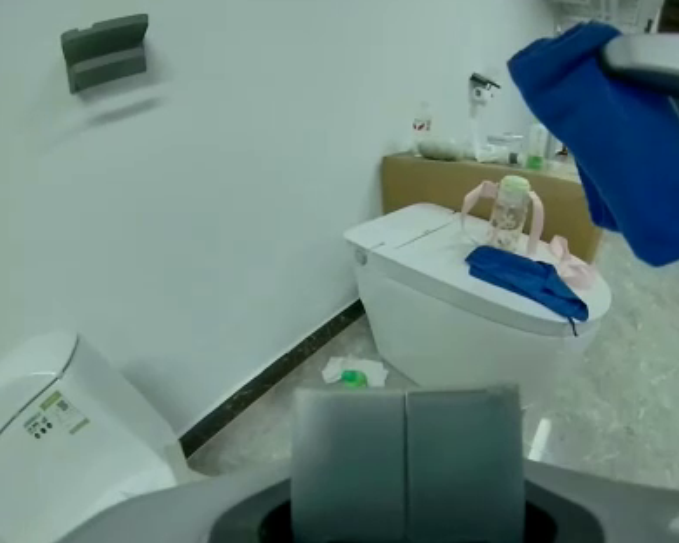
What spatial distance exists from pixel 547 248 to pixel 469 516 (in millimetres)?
759

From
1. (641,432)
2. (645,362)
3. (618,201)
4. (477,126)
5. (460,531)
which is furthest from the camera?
(477,126)

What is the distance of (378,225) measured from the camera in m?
0.783

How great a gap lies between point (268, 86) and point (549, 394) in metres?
1.291

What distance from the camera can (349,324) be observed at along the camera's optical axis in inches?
46.04

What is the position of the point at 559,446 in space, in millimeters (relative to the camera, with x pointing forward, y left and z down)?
(484, -627, 506)

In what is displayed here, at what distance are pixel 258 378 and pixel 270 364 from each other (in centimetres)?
6.6

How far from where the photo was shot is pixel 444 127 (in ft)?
4.185

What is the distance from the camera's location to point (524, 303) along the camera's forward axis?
1.353 ft

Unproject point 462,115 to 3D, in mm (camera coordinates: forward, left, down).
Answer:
(1351, -660, -942)

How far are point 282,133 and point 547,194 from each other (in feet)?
2.549

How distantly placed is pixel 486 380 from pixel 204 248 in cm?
81.3

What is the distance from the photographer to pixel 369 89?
2.965 feet

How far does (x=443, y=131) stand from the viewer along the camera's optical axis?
127.5 cm

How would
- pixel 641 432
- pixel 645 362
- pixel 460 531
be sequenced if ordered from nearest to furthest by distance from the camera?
pixel 460 531 < pixel 641 432 < pixel 645 362

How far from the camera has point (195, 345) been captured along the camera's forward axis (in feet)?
2.436

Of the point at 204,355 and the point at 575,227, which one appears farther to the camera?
the point at 204,355

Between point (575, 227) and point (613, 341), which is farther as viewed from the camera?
point (613, 341)

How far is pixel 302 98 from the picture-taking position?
762mm

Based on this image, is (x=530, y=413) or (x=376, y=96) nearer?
(x=530, y=413)

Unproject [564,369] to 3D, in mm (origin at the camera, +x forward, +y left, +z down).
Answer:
(438, -518, 218)

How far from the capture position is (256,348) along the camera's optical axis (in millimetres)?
890

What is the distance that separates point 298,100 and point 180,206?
0.445 meters
